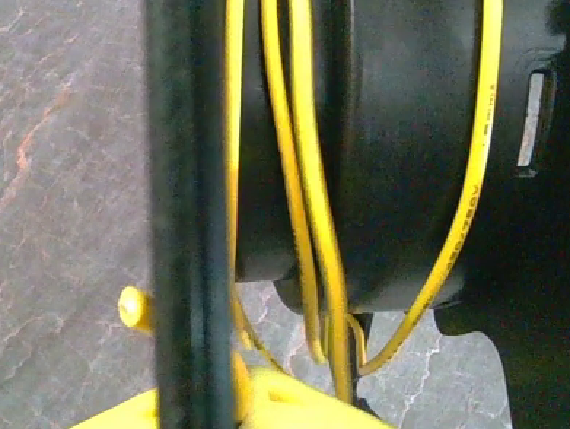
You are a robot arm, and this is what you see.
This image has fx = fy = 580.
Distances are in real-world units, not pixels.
range the point at [268, 145] to the point at [481, 133]: 1.4 inches
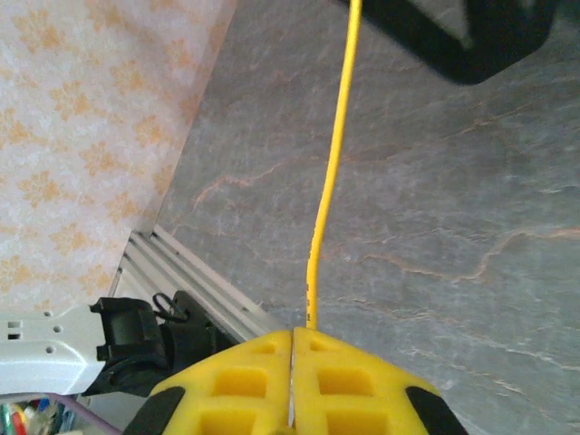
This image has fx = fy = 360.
range the point at [398, 57] to the point at [209, 188]: 12.0 inches
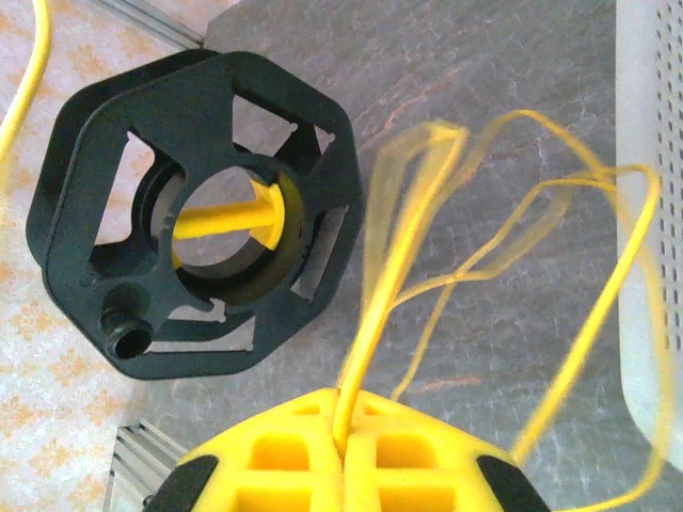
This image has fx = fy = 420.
range the point at [642, 483] to the point at [574, 188]: 7.5 inches
